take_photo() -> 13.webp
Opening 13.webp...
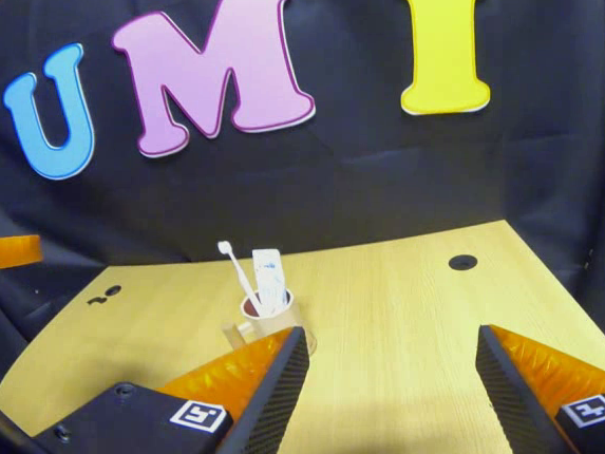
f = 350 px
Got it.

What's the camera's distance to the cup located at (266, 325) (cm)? It's 46.5 centimeters away.
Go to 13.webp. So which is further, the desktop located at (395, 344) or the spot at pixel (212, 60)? The spot at pixel (212, 60), it's more distant.
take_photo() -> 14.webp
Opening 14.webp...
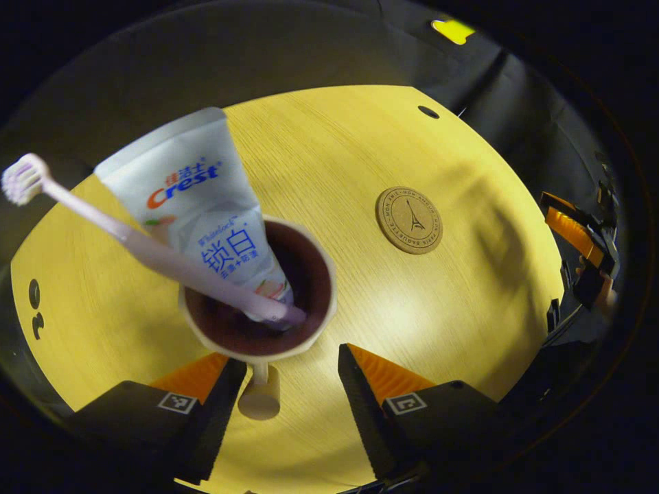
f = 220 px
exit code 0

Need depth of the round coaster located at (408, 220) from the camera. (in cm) About 24.0 centimeters from the camera.
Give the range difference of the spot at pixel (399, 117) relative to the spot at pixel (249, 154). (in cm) It's 10.6 centimeters deeper.
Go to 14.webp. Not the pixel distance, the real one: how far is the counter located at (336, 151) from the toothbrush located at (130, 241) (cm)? They're about 25.5 centimeters apart.
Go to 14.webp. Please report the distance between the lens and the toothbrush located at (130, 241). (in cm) Its depth is about 4.5 centimeters.
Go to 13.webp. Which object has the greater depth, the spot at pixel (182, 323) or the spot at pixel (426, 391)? The spot at pixel (182, 323) is farther.
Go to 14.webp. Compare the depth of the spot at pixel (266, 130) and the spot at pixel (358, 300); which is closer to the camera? It's the spot at pixel (358, 300).
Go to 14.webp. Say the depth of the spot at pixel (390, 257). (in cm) Looks like 21.9 centimeters.
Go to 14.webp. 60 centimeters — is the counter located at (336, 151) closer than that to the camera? Yes.
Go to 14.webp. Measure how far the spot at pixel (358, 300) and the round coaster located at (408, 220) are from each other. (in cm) Roughly 11.8 centimeters in a straight line.
